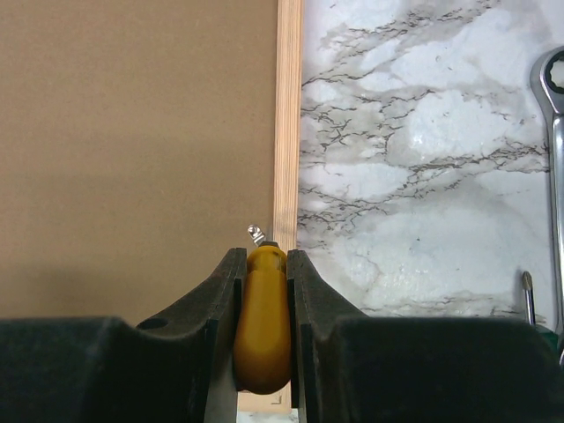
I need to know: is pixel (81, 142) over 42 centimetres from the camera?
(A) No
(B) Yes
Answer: A
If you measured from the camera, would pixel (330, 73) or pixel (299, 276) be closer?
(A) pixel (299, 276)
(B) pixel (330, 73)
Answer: A
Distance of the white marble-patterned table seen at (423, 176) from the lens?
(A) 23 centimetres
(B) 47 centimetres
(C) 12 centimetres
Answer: A
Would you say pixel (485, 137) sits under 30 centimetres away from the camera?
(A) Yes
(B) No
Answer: A
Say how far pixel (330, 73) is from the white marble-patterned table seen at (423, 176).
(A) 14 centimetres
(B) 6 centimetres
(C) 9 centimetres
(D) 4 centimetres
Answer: C
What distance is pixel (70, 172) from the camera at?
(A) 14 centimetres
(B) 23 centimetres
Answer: B
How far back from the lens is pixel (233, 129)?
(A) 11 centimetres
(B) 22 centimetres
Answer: B
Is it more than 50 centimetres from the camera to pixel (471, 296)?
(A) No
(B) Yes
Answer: A
